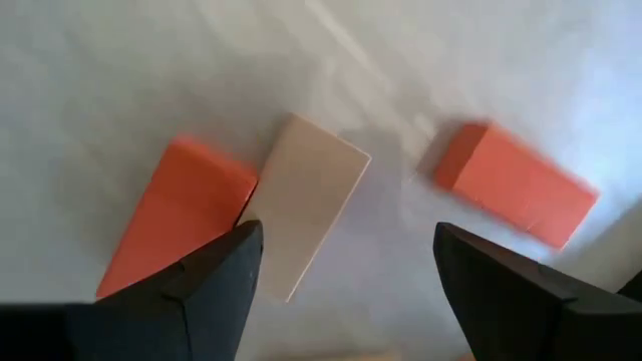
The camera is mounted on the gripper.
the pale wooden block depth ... 4 in
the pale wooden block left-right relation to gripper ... Left
